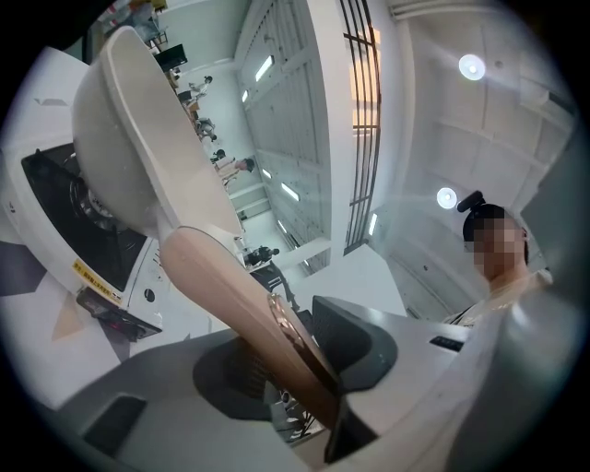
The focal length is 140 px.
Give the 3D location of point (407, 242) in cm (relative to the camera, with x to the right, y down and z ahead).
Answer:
(350.8, 24.6, 363.6)

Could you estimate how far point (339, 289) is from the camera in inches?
121.07

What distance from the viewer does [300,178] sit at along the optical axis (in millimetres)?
3497

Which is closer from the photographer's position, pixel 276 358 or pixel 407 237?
pixel 276 358

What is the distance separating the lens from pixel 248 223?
507.5cm

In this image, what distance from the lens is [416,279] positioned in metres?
3.692

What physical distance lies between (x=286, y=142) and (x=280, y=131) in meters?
0.381

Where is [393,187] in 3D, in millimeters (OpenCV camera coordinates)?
(2800, -1354, 3384)

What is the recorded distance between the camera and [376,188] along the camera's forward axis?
10.110 feet

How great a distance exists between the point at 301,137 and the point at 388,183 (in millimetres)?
2526

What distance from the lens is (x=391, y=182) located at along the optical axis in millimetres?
3234

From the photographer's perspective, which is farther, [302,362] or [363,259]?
[363,259]

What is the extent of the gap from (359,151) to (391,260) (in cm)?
406.5

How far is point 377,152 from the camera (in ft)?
7.789

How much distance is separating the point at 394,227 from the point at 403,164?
6.373 ft

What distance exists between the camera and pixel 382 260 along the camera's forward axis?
3.404m

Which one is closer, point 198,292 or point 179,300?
point 198,292

